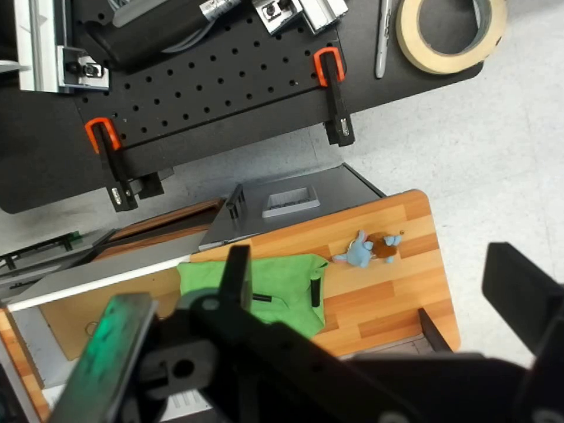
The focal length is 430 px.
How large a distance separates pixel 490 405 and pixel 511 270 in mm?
71

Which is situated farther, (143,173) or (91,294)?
(91,294)

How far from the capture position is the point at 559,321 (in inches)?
3.82

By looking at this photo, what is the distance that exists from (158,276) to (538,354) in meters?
0.81

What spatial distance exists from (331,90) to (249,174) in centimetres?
80.1

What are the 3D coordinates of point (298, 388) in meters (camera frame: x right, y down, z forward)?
(0.003, 0.032, 0.079)

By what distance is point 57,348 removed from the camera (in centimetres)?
84.8

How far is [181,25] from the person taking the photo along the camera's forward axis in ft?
1.49

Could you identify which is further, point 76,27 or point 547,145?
point 547,145

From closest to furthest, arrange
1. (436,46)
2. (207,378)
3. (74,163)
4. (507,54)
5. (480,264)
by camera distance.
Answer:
(207,378) < (436,46) < (74,163) < (507,54) < (480,264)

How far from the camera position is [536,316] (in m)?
0.13

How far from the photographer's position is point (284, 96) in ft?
1.65

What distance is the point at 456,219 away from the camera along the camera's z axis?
130.8 cm

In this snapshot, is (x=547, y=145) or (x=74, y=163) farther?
(x=547, y=145)

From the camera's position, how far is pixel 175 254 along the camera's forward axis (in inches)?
29.85

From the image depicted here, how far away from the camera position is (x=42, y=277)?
0.88 m

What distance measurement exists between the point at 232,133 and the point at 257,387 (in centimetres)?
44.1

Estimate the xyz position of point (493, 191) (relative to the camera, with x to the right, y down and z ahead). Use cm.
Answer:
(64.4, -6.2, 128.9)

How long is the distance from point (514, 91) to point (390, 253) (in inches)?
33.50

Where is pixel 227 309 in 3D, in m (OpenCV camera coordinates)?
(-0.014, 0.026, 0.113)

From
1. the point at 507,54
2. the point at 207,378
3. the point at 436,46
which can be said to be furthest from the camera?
the point at 507,54

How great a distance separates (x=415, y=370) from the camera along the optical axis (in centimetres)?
9.1

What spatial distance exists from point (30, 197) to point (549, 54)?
1.32 metres
